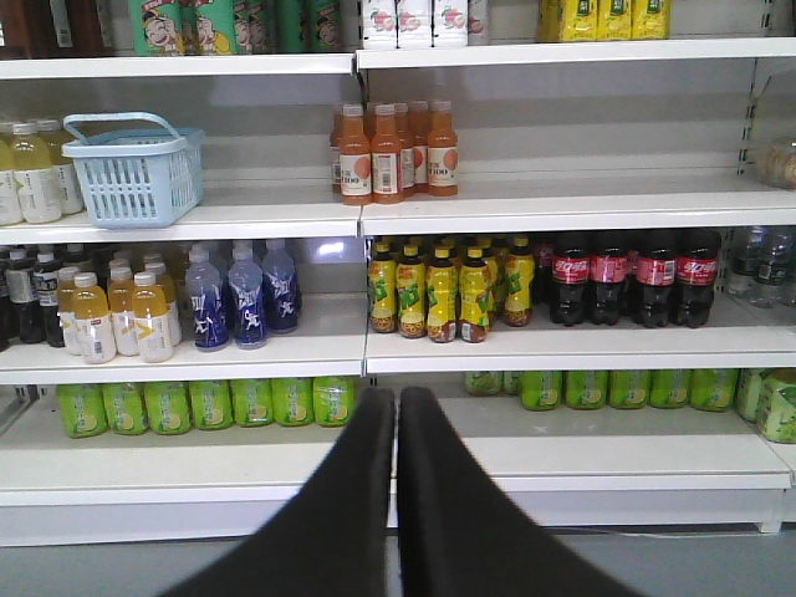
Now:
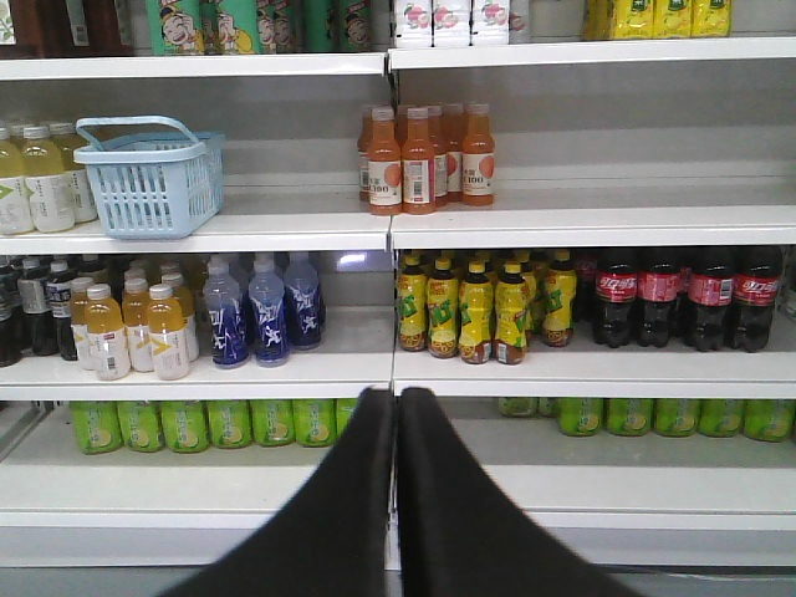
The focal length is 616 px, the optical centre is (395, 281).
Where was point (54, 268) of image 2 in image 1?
[40, 258]
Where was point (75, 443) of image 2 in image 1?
[61, 428]
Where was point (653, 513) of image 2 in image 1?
[606, 475]
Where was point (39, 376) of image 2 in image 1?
[27, 361]
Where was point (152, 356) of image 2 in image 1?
[137, 340]
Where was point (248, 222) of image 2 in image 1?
[227, 212]
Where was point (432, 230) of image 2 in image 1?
[399, 217]
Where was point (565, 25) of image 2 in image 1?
[521, 28]
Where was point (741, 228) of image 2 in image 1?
[679, 212]
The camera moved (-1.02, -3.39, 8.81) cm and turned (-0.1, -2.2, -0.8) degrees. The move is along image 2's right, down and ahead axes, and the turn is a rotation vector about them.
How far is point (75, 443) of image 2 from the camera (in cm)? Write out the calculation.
Match in image 1: (61, 428)
Lens distortion: small
Without the rotation = (61, 428) rotated by (0.1, 2.2, 0.8) degrees = (89, 420)
Parallax in y = 420 − 443 = -23 px
Pixels from centre = 420 − 281 = 139 px
Depth = (focal length × move down − pixels from centre × move ahead) / parallax = (616 × (-3.39) − 139 × 8.81) / (-23) = (-2088.24 − 1224.59) / (-23) = -3312.83 / (-23) = 144.0 cm
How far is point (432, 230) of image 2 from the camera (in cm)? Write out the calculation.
Match in image 1: (399, 217)
Lens distortion: small
Without the rotation = (399, 217) rotated by (0.1, 2.2, 0.8) degrees = (424, 216)
Parallax in y = 216 − 230 = -14 px
Pixels from centre = 216 − 281 = -65 px
Depth = (focal length × move down − pixels from centre × move ahead) / parallax = (616 × (-3.39) − (-65) × 8.81) / (-14) = (-2088.24 − (-572.65)) / (-14) = -1515.59 / (-14) = 108.3 cm
